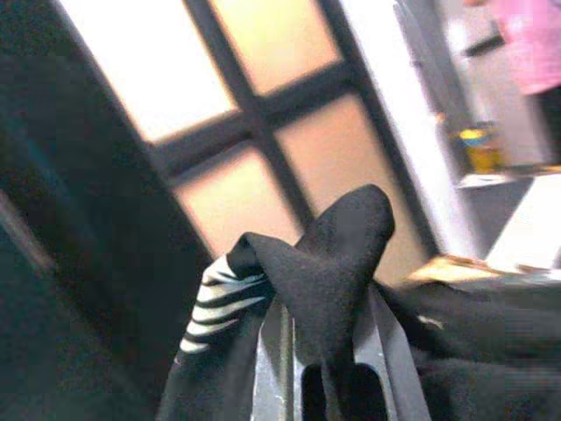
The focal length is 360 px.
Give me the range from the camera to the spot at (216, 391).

Approx. 105 millimetres

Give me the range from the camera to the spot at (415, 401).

Approx. 62 millimetres

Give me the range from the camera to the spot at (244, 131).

Approx. 806 millimetres

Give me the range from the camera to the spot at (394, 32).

Approx. 1110 millimetres

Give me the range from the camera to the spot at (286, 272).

Approx. 79 millimetres

